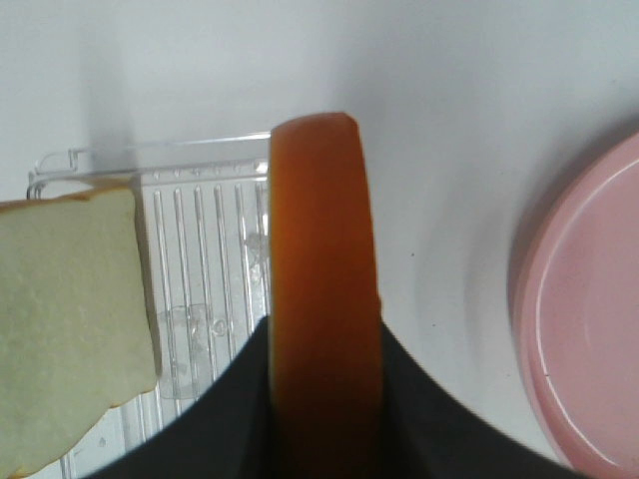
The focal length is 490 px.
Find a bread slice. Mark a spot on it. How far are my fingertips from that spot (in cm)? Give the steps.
Where the fingertips would meet: at (317, 347), depth: about 12.1 cm
Bread slice: at (76, 351), depth: about 21.1 cm
Forward = object depth - fingertip depth = 21.1 - 12.1 = 9.0 cm
Right of the fingertips: about -10.2 cm
Down from the fingertips: about 2.5 cm
Distance = sqrt(forward^2 + right^2 + down^2) = sqrt(9.0^2 + (-10.2)^2 + 2.5^2) = 13.8 cm
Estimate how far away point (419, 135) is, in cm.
26.0
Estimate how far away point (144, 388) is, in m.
0.258
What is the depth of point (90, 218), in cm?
22.5
